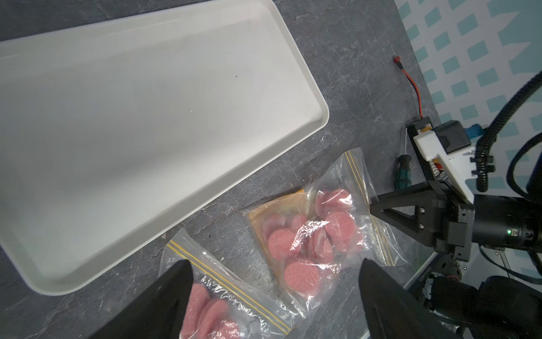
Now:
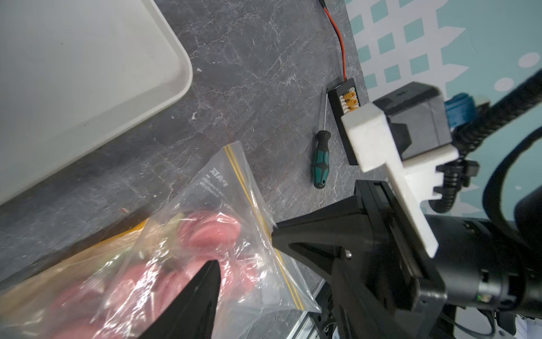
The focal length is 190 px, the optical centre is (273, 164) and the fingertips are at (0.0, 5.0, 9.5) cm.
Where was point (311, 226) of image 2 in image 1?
[398, 197]
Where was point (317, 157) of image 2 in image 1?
[400, 174]
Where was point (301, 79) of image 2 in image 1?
[385, 118]
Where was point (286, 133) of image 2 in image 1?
[375, 154]
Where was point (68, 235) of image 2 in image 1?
[271, 190]
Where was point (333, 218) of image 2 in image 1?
[412, 193]
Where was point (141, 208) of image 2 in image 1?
[297, 185]
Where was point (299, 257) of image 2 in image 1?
[390, 221]
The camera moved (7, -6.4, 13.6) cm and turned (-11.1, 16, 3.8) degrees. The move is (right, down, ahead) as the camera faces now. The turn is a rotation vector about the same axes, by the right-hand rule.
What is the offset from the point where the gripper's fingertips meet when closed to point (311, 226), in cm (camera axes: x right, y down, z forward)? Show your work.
Match in image 1: (398, 197)
Lens distortion: small
Without the rotation = (398, 197) rotated by (11.1, -16, -3.8) degrees = (332, 152)
Parallax in y = 152 − 226 = -74 px
Pixels from centre = 152 − 164 = -12 px
Depth = (focal length × move down − pixels from centre × move ahead) ÷ parallax = (190 × (-6.4) − (-12) × 13.6) ÷ (-74) = (-1216 − (-163.2)) ÷ (-74) = -1052.8 ÷ (-74) = 14.2 cm
Right of the camera ≈ 2.9 cm
Down from the camera ≈ 4.4 cm
From the fingertips = (right, down, depth) − fingertips = (2.9, 4.4, 14.2) − (0.0, 5.0, 9.5) = (2.9, -0.6, 4.7) cm
Is that point where the fingertips would close? no
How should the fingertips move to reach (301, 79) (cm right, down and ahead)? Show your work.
Match in image 1: (385, 118)
Lens distortion: small
Without the rotation = (385, 118) rotated by (11.1, -16, -3.8) degrees = (323, 79)
Parallax in x = 323 − 301 = 22 px
Pixels from centre = 323 − 273 = 50 px
Depth = (focal length × move right − pixels from centre × move ahead) ÷ parallax = (190 × 7 − 50 × 13.6) ÷ 22 = (1330 − 680) ÷ 22 = 650 ÷ 22 = 29.5 cm
Right of the camera ≈ 4.3 cm
Down from the camera ≈ -12.3 cm
From the fingertips = (right, down, depth) − fingertips = (4.3, -12.3, 29.5) − (0.0, 5.0, 9.5) = (4.3, -17.3, 20.0) cm
Is that point where the fingertips would close? no
